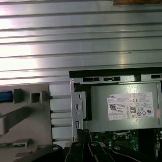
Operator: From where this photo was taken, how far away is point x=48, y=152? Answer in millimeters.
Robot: 95
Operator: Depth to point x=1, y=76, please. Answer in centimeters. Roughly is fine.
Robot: 37
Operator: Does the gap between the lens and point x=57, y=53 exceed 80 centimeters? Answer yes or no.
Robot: no
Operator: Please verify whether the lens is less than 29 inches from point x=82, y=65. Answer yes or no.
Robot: yes
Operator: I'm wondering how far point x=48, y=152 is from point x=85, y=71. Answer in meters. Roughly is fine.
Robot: 0.14
